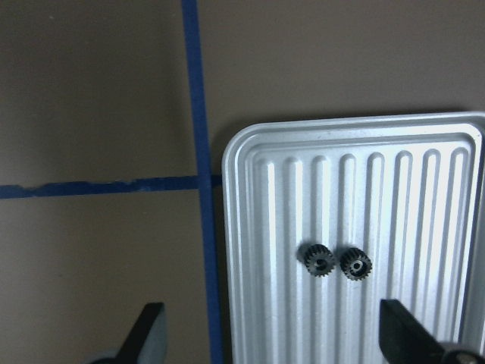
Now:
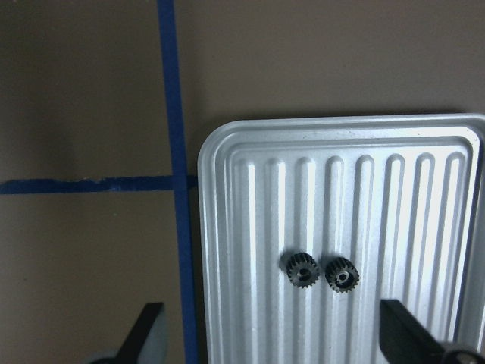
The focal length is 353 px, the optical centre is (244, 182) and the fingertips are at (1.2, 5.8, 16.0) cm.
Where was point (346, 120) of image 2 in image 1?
[358, 121]
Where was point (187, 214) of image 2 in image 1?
[211, 211]
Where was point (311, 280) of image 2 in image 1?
[327, 269]
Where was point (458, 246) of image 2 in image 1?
[463, 235]
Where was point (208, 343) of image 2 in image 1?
[231, 331]
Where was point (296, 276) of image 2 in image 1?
[313, 266]
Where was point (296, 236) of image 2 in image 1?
[313, 229]
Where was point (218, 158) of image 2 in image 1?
[240, 159]
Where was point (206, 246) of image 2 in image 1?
[229, 240]
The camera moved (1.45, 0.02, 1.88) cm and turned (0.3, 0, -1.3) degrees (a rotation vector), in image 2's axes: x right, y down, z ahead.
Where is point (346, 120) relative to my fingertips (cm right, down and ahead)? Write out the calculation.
Match in image 1: (358, 121)
Lens distortion: small
Without the rotation = (358, 121) rotated by (-0.3, 0, 1.3) degrees = (359, 126)
Shift in x = 359 - 346 = 13 px
Pixels from centre = 359 - 244 = 115 px
Depth = (focal length * move right - pixels from centre * move ahead) / shift = (353 * 1.45 - 115 * 1.88) / 13 = (511.85 - 216.2) / 13 = 295.65 / 13 = 22.7 cm
Right of the camera = (x - centre x) * depth / focal length = (346 - 244) * 22.7 / 353 = 6.6 cm
Down from the camera = (y - centre y) * depth / focal length = (120 - 182) * 22.7 / 353 = -4.0 cm
From the fingertips = (right, down, depth) - fingertips = (6.6, -4.0, 22.7) - (1.2, 5.8, 16.0) = (5.4, -9.8, 6.7) cm
Between the fingers? no
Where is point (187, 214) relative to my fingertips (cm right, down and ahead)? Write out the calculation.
Match in image 1: (211, 211)
Lens distortion: small
Without the rotation = (211, 211) rotated by (-0.3, 0, 1.3) degrees = (210, 212)
Shift in x = 210 - 187 = 23 px
Pixels from centre = 210 - 244 = -34 px
Depth = (focal length * move right - pixels from centre * move ahead) / shift = (353 * 1.45 - (-34) * 1.88) / 23 = (511.85 - (-63.92)) / 23 = 575.77 / 23 = 25.0 cm
Right of the camera = (x - centre x) * depth / focal length = (187 - 244) * 25.0 / 353 = -4.0 cm
Down from the camera = (y - centre y) * depth / focal length = (214 - 182) * 25.0 / 353 = 2.3 cm
From the fingertips = (right, down, depth) - fingertips = (-4.0, 2.3, 25.0) - (1.2, 5.8, 16.0) = (-5.2, -3.5, 9.0) cm
Between the fingers? no
